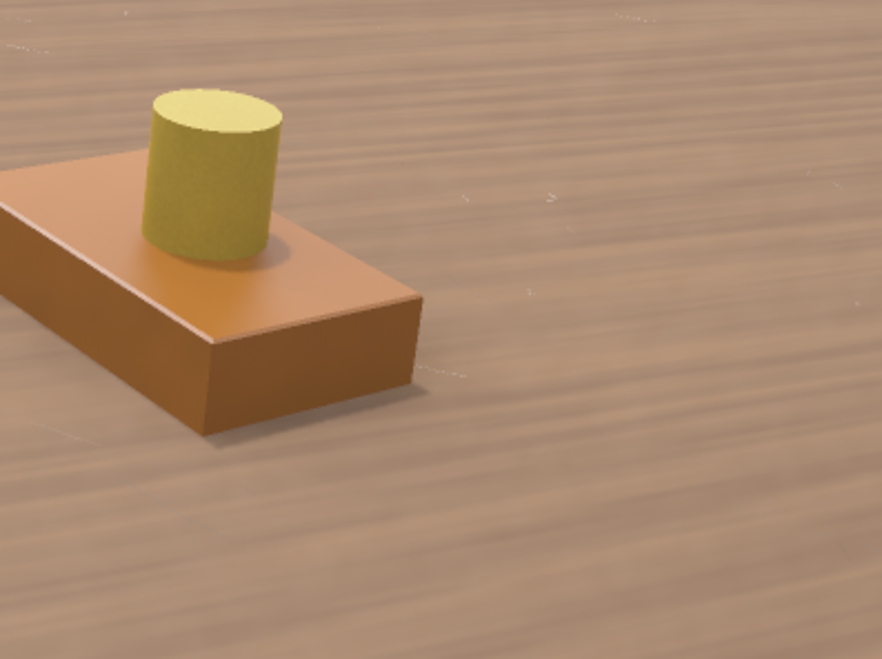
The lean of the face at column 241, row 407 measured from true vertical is 0 deg.
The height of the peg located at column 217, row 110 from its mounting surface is 2 centimetres.
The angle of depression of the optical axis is 23 deg.
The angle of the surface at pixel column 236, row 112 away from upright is 90 deg.
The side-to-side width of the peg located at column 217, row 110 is 2 centimetres.
